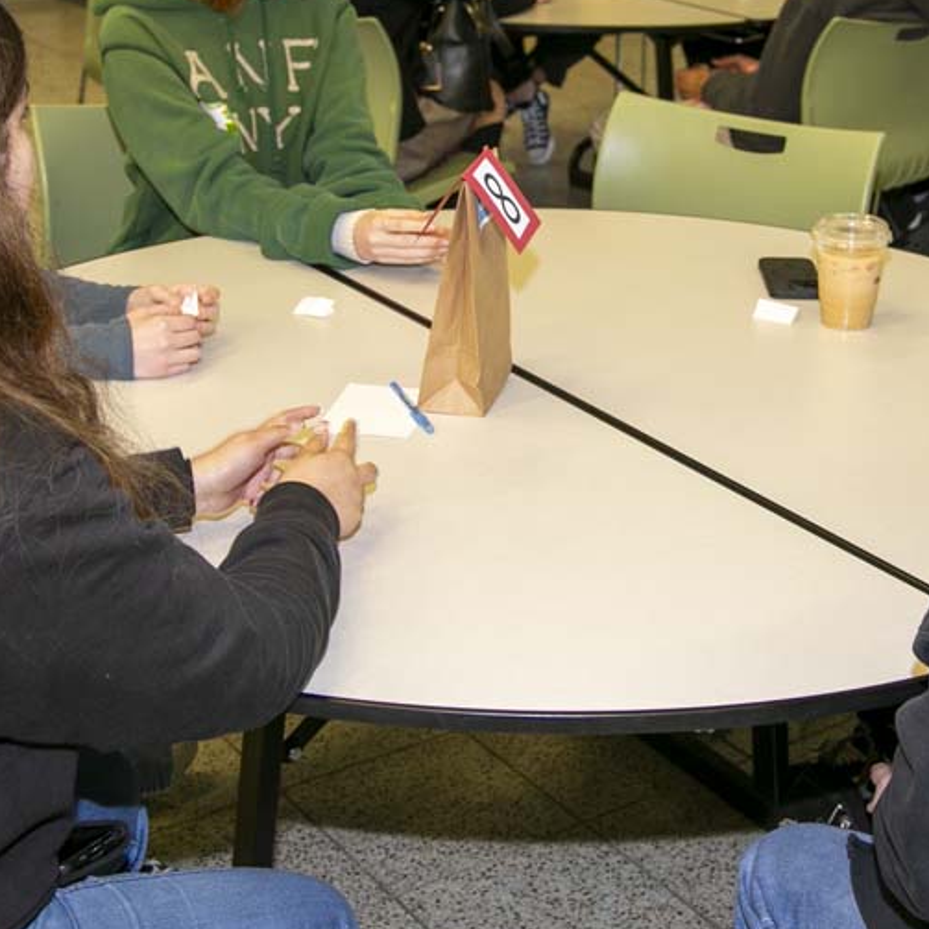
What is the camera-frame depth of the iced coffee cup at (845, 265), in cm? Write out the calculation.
Edges: (850, 213), (850, 331)
Physical size across the view ≈ 14.9 cm
Size in the image = 331 − 213 = 118 px
Focal length ≈ 1790 px
Depth = focal length × physical size ÷ size in the image = 1790 × 14.9 ÷ 118 = 226.0 cm
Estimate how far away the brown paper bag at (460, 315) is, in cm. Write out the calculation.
Edges: (471, 192), (428, 414)
Physical size across the view ≈ 24.8 cm
Size in the image = √((471 − 428)² + (414 − 192)²) = 226 px
Depth = focal length × physical size ÷ size in the image = 1790 × 24.8 ÷ 226 = 196.4 cm
